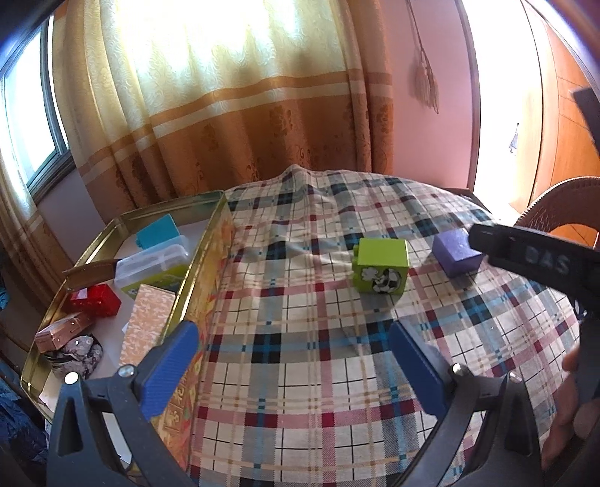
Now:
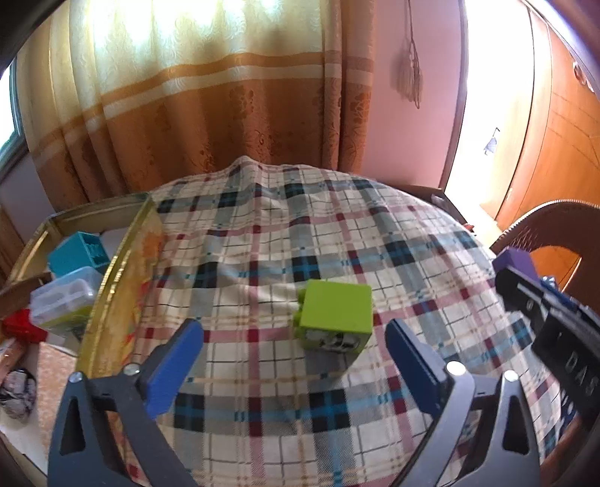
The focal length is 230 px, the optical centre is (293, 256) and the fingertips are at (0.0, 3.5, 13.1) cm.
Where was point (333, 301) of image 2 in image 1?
[379, 250]
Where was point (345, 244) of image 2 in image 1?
[384, 223]
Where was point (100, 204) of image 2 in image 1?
[168, 204]
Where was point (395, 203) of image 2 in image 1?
[421, 192]
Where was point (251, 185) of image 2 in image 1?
[304, 186]
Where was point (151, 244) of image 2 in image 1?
[226, 230]
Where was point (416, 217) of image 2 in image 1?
[438, 201]
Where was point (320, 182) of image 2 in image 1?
[359, 181]
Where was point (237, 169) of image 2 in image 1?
[289, 175]
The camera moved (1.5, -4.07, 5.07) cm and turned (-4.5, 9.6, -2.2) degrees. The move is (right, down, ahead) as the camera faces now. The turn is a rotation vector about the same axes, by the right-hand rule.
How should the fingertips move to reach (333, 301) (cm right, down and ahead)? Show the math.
In image 1: (379, 250)
Lens distortion: small
Without the rotation = (379, 250) rotated by (4.5, -9.6, 2.2) degrees = (338, 235)
Parallax in y = 235 - 301 = -66 px
Pixels from centre = 235 - 256 = -21 px
Depth = (focal length · move down - pixels from centre · move ahead) / parallax = (230 · (-4.07) - (-21) · 5.07) / (-66) = (-936.1 - (-106.47)) / (-66) = -829.63 / (-66) = 12.6 cm
Right of the camera = (x - centre x) · depth / focal length = (333 - 293) · 12.6 / 230 = 2.2 cm
Down from the camera = (y - centre y) · depth / focal length = (301 - 256) · 12.6 / 230 = 2.5 cm
From the fingertips = (right, down, depth) - fingertips = (2.2, 2.5, 12.6) - (0.0, 3.5, 13.1) = (2.2, -1.0, -0.5) cm
Between the fingers? maybe
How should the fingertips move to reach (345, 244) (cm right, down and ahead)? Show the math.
In image 1: (384, 223)
Lens distortion: small
Without the rotation = (384, 223) rotated by (4.5, -9.6, 2.2) degrees = (344, 209)
Parallax in y = 209 - 244 = -35 px
Pixels from centre = 209 - 256 = -47 px
Depth = (focal length · move down - pixels from centre · move ahead) / parallax = (230 · (-4.07) - (-47) · 5.07) / (-35) = (-936.1 - (-238.29)) / (-35) = -697.81 / (-35) = 19.9 cm
Right of the camera = (x - centre x) · depth / focal length = (345 - 293) · 19.9 / 230 = 4.5 cm
Down from the camera = (y - centre y) · depth / focal length = (244 - 256) · 19.9 / 230 = -1.0 cm
From the fingertips = (right, down, depth) - fingertips = (4.5, -1.0, 19.9) - (0.0, 3.5, 13.1) = (4.5, -4.5, 6.8) cm
Between the fingers? no
